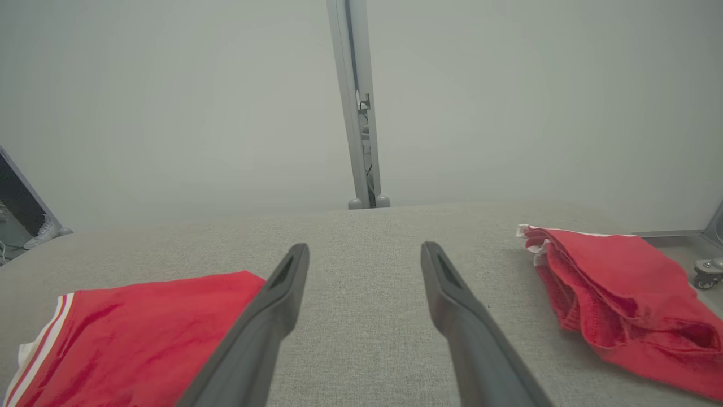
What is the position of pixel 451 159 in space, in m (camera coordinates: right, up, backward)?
(0.228, 0.167, -0.700)

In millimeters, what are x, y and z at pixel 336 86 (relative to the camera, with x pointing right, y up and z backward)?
(-55, 321, -638)

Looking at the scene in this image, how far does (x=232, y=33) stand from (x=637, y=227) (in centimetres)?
113.7

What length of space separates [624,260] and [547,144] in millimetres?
522

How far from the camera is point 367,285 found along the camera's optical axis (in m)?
0.313

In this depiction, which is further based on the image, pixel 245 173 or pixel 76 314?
pixel 245 173

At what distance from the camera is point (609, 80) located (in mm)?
572

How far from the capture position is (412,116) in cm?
65.8

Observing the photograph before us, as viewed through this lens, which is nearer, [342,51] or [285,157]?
[342,51]

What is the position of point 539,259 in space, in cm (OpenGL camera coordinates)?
(19.5, -3.6, -29.9)

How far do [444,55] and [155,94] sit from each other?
0.682m

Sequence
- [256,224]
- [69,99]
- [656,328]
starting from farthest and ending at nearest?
[69,99]
[256,224]
[656,328]

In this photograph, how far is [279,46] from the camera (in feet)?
1.977

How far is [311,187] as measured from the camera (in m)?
0.767

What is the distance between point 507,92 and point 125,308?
0.761 metres

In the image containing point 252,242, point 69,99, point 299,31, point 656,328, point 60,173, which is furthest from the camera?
point 60,173

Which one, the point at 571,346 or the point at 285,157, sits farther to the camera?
the point at 285,157

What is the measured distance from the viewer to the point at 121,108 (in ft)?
2.240

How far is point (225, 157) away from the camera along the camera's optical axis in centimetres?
73.5

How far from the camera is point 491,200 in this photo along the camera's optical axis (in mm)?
746

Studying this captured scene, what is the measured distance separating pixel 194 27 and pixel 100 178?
0.526m

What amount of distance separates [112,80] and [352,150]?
23.81 inches

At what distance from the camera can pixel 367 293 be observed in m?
0.304
